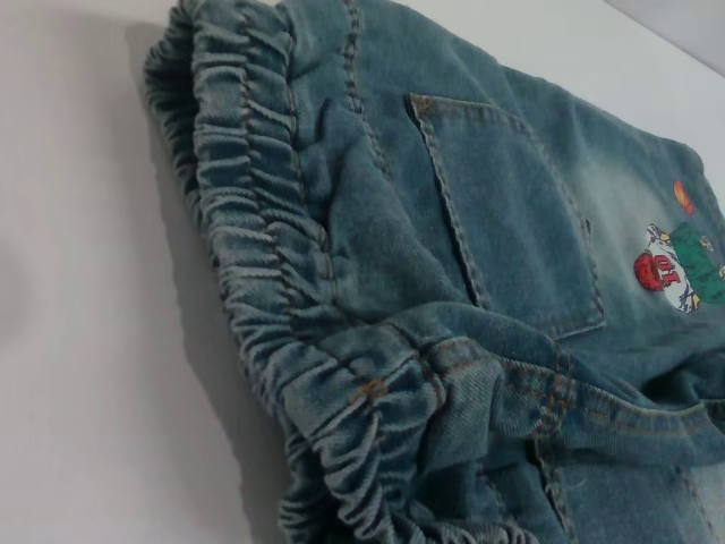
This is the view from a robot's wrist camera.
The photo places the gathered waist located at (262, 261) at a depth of 0.23 metres.
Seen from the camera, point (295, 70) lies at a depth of 0.26 metres.
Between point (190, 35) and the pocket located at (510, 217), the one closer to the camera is point (190, 35).
